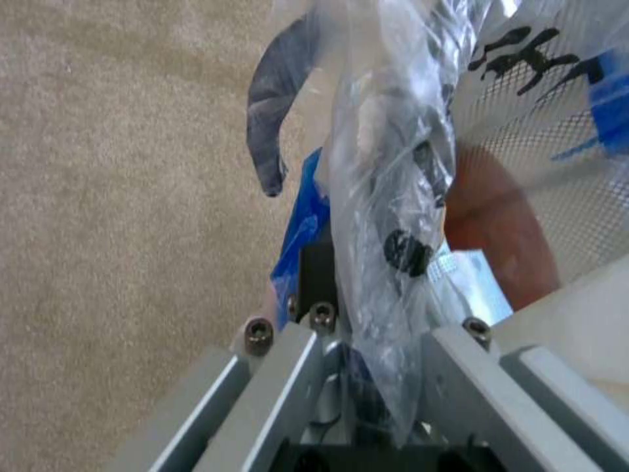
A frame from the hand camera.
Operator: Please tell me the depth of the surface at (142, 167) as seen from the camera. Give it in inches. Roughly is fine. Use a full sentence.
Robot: The camera sees the surface at (142, 167) at a depth of 18 in.
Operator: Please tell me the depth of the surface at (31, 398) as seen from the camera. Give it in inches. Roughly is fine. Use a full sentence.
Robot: The camera sees the surface at (31, 398) at a depth of 13 in.
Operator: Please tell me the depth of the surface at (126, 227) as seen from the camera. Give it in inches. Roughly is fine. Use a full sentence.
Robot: The camera sees the surface at (126, 227) at a depth of 16 in.
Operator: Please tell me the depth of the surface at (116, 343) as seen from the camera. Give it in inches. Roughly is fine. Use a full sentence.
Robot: The camera sees the surface at (116, 343) at a depth of 15 in.
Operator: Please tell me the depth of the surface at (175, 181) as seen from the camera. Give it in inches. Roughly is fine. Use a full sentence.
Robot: The camera sees the surface at (175, 181) at a depth of 18 in.
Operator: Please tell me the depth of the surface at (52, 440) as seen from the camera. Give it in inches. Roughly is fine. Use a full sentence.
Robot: The camera sees the surface at (52, 440) at a depth of 13 in.
